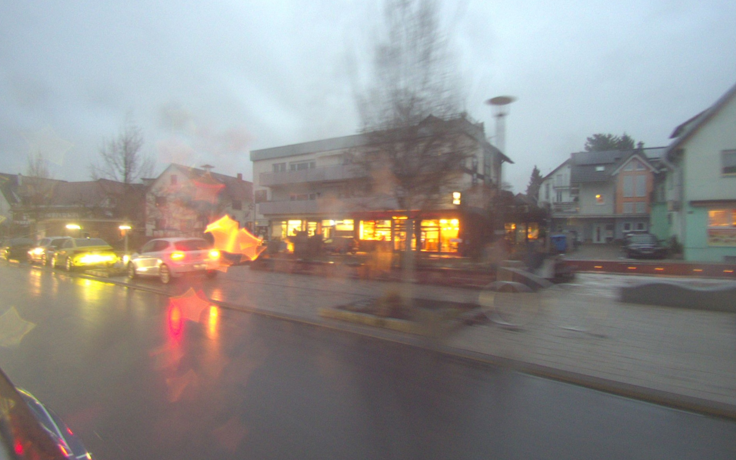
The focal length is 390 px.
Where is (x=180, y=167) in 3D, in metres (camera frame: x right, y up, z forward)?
(-22.96, 7.40, 47.47)

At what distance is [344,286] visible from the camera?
35.3ft

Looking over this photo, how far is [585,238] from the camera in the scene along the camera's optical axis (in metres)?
42.1

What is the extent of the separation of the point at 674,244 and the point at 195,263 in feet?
95.6

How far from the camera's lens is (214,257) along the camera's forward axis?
13.0 metres

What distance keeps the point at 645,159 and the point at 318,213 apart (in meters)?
32.0

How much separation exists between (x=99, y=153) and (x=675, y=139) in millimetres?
29822

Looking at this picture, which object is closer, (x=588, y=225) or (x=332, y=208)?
(x=332, y=208)

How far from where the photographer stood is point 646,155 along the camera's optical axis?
3846 cm

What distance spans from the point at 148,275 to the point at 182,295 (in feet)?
12.3

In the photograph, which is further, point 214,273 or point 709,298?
point 214,273

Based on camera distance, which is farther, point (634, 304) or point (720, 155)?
point (720, 155)

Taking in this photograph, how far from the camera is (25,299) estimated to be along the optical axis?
9495 millimetres

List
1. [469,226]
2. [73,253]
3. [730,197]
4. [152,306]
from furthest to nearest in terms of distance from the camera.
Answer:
[730,197], [73,253], [469,226], [152,306]

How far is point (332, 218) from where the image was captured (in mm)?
35896

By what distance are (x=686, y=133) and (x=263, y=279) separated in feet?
81.6

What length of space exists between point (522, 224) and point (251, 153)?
3413cm

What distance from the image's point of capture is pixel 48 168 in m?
25.2

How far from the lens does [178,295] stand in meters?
12.0

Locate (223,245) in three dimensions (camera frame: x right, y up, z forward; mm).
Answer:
(-7812, -805, 21043)

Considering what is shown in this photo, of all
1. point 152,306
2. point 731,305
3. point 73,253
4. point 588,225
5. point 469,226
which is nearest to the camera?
point 731,305

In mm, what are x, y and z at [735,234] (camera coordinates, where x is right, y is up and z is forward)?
(19533, -238, 21109)

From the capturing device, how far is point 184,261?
481 inches
